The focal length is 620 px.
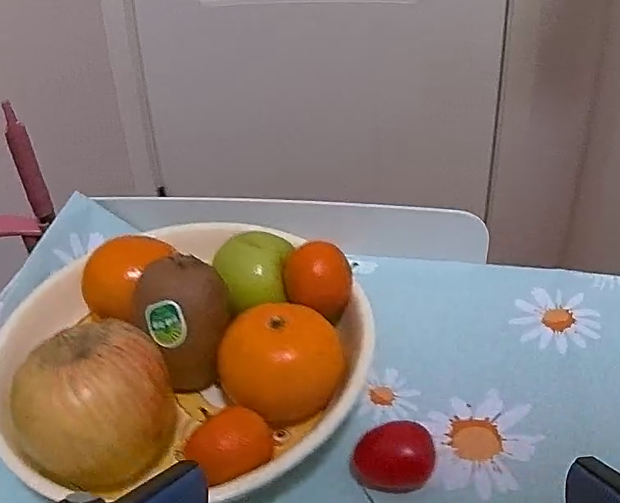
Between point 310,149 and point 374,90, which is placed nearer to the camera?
point 374,90

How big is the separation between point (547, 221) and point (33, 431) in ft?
4.19

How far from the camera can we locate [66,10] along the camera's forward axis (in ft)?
3.53

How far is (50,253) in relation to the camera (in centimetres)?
35.4

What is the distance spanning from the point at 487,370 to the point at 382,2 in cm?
97.5

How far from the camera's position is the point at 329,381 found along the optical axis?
0.864ft

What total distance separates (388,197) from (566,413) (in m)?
1.10

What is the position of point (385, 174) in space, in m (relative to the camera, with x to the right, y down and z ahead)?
(0.162, -0.169, 1.324)

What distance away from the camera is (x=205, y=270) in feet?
0.94

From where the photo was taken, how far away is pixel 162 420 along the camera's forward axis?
244 millimetres

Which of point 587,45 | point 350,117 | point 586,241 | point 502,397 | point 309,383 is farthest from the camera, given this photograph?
point 350,117

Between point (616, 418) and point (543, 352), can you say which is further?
point (543, 352)

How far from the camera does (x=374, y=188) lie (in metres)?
1.35

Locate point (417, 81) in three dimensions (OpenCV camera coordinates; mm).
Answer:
(206, -343, 1188)

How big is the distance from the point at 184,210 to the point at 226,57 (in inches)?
36.67

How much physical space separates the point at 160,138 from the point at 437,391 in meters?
1.20

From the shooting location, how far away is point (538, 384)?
11.58 inches

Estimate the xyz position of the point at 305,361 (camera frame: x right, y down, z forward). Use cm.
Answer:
(-0.2, 4.7, 26.0)

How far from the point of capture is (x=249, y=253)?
0.31 meters

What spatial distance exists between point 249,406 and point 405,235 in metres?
0.16

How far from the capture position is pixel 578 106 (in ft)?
3.74

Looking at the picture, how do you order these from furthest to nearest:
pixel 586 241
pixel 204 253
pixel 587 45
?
pixel 586 241, pixel 587 45, pixel 204 253

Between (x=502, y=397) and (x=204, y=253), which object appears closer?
(x=502, y=397)
